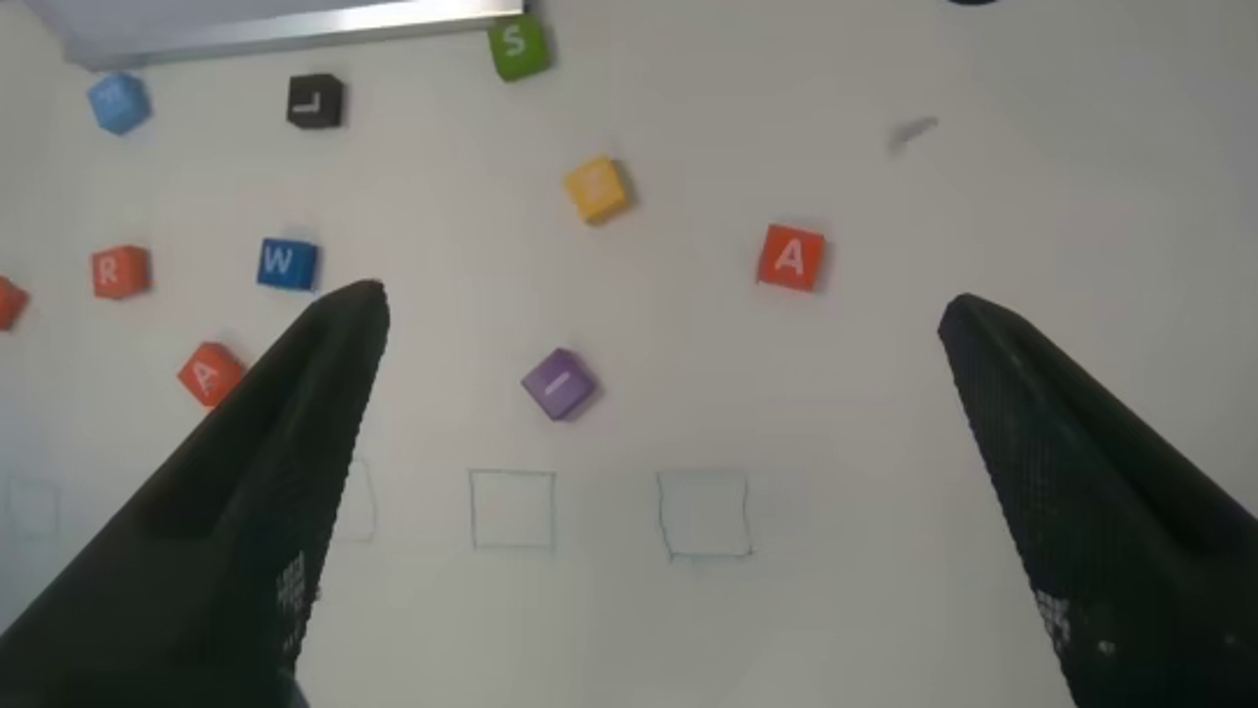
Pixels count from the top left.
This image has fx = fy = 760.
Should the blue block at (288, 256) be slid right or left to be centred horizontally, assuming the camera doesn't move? Right.
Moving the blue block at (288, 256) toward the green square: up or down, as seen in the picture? Up.
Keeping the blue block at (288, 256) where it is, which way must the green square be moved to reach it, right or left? Left.
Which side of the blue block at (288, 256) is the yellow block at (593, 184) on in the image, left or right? Right.
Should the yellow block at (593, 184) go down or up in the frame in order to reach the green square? Up.
